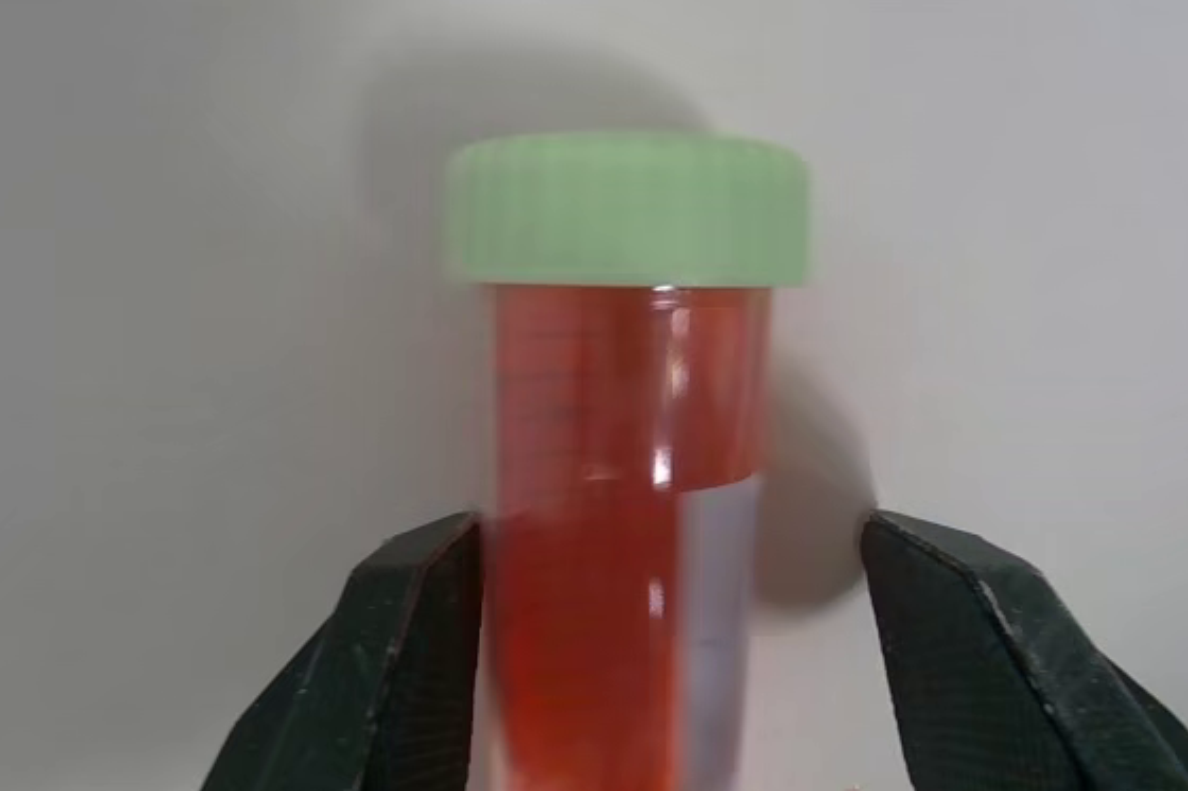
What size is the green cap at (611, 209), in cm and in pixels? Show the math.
True size: about 3.6 cm
Edge pixels: (448, 209), (807, 209)
Size in the image = 807 - 448 = 359 px
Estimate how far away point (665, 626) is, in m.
0.088
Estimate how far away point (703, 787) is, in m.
0.095
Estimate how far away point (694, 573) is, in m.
0.089
